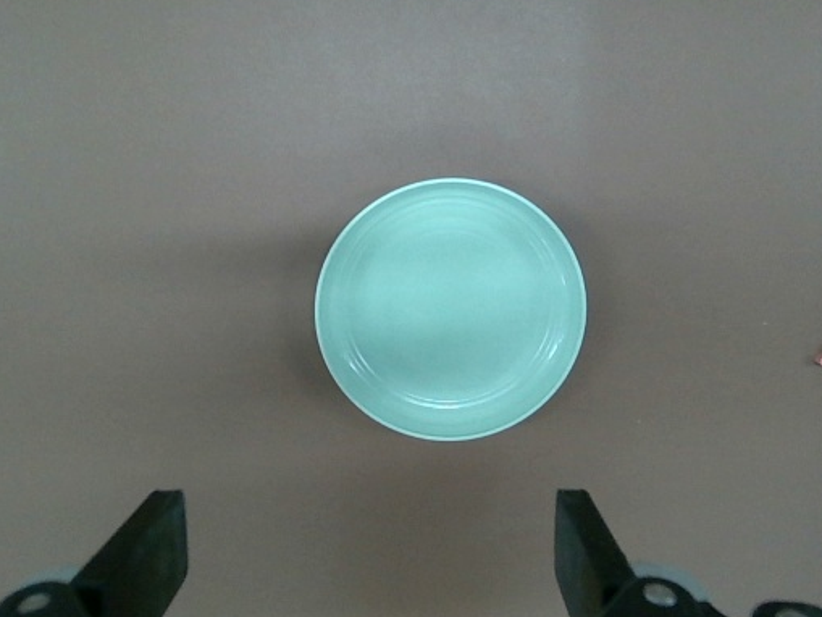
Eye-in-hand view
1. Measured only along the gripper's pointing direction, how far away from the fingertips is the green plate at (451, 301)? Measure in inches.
12 in
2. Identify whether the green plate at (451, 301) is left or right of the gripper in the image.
right
